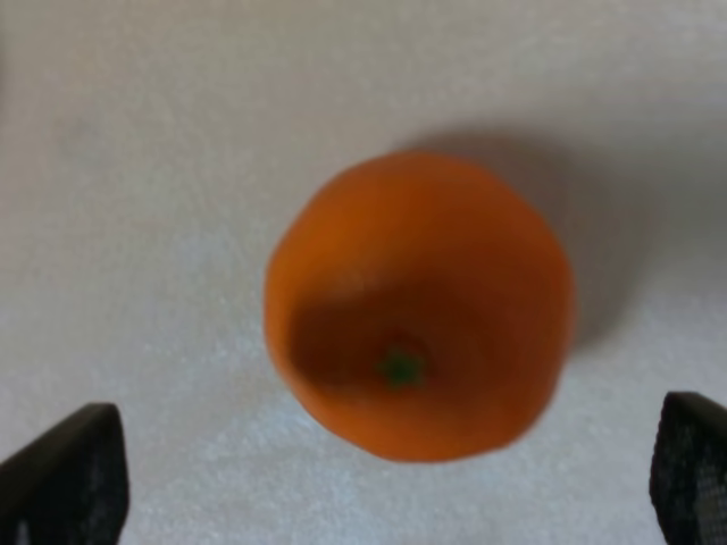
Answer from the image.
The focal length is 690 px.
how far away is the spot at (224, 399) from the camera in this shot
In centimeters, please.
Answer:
22.6 centimeters
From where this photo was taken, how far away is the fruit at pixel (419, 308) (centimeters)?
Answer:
13.8 centimeters
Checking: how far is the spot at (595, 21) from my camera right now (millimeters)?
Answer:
169 millimeters
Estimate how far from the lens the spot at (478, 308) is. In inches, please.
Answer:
5.5 inches
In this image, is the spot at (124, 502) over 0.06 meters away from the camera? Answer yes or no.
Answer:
yes
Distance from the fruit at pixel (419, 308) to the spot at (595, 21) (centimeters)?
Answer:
8.7 centimeters
